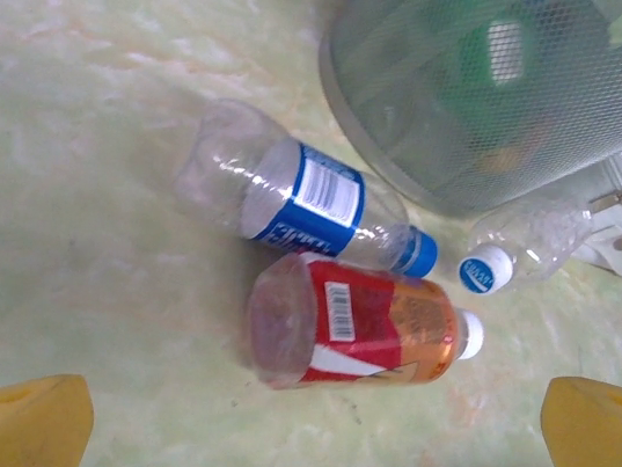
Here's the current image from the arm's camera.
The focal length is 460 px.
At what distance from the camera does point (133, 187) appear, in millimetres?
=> 228
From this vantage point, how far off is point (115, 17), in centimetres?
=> 27
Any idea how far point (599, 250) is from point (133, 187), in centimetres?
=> 41
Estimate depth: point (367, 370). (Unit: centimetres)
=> 20
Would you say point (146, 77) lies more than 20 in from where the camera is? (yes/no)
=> no
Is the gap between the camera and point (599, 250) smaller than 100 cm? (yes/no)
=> yes
